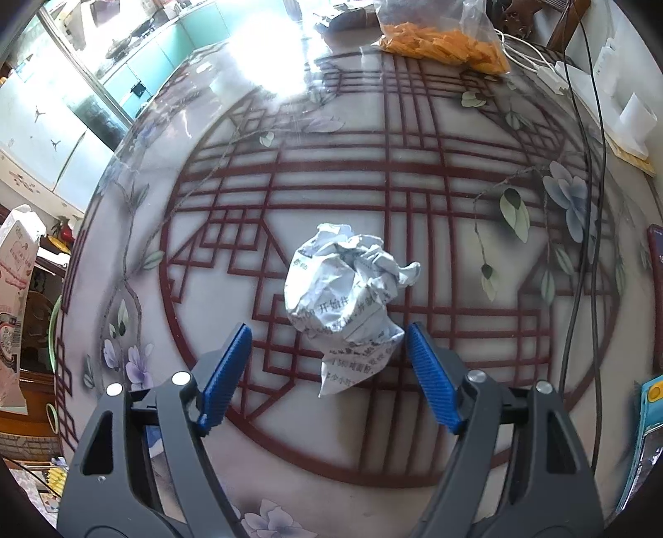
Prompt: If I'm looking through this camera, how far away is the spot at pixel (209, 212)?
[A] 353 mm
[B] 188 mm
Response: [B]

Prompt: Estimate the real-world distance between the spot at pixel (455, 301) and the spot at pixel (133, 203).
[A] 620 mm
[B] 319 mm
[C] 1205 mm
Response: [B]

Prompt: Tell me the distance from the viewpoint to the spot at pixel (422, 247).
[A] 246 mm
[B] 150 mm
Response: [B]

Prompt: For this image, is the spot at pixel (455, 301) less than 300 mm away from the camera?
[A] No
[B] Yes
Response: [B]

